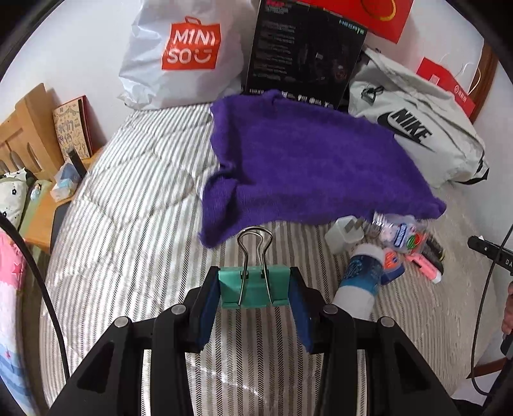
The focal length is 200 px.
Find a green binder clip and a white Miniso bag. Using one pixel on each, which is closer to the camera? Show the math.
Green binder clip: at (264, 286), depth ≈ 11.2 cm
White Miniso bag: at (195, 69), depth ≈ 23.1 cm
Compare the depths: 11.2 < 23.1
Closer to the camera: green binder clip
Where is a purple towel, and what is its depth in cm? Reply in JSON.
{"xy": [296, 162], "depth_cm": 24.5}
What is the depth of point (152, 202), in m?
0.191
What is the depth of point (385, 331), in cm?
5.5
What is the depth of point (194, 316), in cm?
7.0
